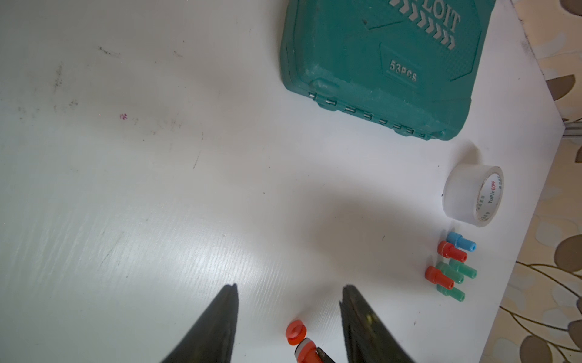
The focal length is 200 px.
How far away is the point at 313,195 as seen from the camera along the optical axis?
0.783 ft

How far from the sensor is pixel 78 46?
137 millimetres

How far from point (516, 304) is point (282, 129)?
881 millimetres

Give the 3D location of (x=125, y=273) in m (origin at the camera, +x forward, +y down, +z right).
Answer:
(0.169, 0.072, -0.138)

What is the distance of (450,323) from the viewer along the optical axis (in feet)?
1.499

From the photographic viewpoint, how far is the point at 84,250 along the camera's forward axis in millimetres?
155

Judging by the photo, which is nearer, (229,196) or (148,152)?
(148,152)

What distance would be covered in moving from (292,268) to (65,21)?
0.270 m

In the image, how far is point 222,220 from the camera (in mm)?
197

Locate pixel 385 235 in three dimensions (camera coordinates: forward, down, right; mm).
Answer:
(306, 77, 144)

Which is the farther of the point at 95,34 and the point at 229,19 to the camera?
the point at 229,19

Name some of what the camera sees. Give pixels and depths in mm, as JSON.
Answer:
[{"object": "stamp", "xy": [304, 351], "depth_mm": 225}, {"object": "cap", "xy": [295, 332], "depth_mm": 255}]

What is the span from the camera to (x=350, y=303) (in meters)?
0.082

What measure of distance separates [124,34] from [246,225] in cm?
17.2

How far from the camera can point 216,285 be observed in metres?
0.205

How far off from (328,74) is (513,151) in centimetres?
55.4

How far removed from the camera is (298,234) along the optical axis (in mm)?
238

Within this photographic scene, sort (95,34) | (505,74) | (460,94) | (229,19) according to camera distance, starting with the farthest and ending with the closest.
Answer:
(505,74) → (460,94) → (229,19) → (95,34)
